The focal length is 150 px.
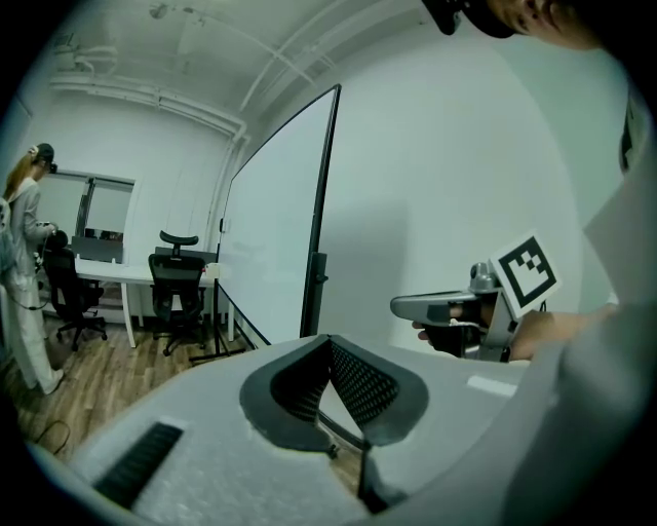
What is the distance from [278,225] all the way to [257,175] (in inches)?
17.58

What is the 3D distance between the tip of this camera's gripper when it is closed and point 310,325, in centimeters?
24.9

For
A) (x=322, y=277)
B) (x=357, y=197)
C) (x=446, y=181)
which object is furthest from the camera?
(x=357, y=197)

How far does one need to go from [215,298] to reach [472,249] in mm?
1711

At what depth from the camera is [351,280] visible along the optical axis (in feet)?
2.583

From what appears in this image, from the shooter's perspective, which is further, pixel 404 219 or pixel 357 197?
pixel 357 197

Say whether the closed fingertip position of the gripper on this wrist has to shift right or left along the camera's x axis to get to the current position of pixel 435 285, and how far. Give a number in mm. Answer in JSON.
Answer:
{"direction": "right", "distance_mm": 401}

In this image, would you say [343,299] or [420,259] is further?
[343,299]

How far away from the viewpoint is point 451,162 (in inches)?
19.35

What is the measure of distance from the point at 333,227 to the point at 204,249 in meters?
1.962

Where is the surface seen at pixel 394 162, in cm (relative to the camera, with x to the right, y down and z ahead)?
(32.6, -49.4, 66.8)

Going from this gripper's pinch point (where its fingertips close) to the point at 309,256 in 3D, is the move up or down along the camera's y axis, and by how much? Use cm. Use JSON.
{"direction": "up", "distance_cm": 6.5}

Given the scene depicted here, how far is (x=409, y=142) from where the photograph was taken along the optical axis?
0.616 metres

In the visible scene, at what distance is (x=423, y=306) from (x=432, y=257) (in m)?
0.492

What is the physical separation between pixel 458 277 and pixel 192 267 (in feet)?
6.155

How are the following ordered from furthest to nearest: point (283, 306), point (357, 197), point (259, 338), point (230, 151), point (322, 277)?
point (230, 151), point (259, 338), point (357, 197), point (283, 306), point (322, 277)

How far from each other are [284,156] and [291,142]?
0.063 m

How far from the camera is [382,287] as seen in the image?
0.675 metres

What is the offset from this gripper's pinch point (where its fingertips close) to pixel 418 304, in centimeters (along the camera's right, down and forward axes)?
(9.4, -0.4, 5.1)

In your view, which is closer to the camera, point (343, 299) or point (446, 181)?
point (446, 181)

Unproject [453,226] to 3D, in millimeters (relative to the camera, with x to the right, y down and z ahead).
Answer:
(473, -133, 495)

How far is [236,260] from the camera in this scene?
753 mm

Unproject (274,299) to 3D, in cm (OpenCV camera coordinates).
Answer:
(-16.7, 11.6, 44.8)

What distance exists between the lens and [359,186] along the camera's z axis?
2.622ft

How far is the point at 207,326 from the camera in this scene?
5.511 feet

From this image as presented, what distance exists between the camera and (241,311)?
0.654m

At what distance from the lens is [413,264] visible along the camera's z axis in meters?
0.592
